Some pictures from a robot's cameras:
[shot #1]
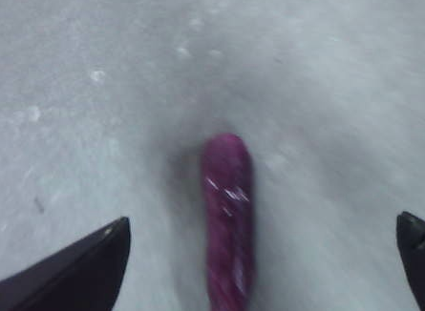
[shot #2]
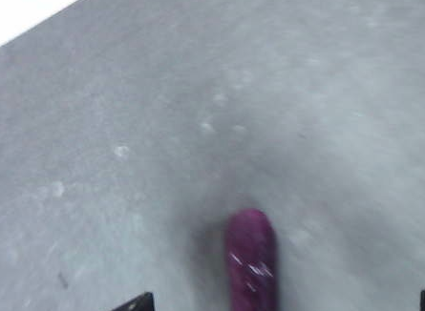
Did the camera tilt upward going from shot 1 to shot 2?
yes

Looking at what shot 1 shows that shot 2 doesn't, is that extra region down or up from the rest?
down

